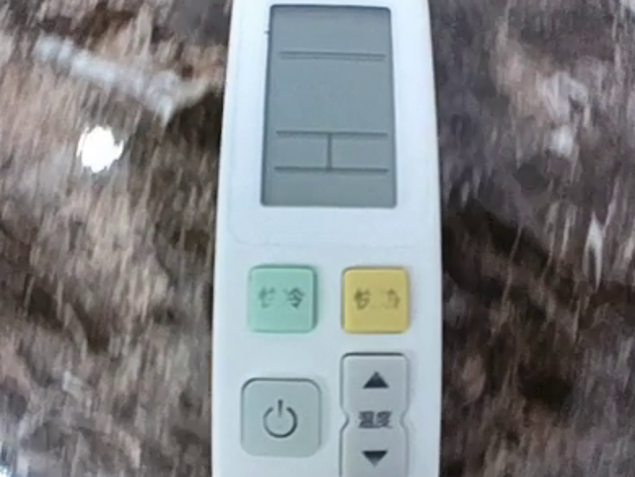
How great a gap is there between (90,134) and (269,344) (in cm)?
6.6

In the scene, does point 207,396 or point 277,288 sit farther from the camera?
point 207,396

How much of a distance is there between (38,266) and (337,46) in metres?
0.079

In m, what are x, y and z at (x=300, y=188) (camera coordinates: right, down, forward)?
(-0.003, -0.008, 0.086)

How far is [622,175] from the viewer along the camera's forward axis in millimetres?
108

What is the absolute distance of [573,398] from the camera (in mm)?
105

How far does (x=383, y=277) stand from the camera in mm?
84

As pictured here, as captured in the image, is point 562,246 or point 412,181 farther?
point 562,246

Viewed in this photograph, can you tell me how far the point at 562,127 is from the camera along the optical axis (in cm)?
11.0

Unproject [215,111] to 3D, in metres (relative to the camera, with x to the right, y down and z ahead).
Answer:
(-0.021, -0.027, 0.114)

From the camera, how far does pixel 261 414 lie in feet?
0.263

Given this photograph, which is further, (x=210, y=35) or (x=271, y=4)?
(x=210, y=35)

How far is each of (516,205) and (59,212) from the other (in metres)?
0.097

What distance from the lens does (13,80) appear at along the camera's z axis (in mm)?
117

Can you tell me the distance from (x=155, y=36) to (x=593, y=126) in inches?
3.85

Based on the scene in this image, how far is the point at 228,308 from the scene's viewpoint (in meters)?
0.083

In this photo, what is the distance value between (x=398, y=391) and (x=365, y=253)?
0.021 m

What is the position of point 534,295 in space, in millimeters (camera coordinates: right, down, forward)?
(44, 11, 107)

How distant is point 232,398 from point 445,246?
0.053 m

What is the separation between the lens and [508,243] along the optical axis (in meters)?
0.109

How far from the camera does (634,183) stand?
4.25 inches
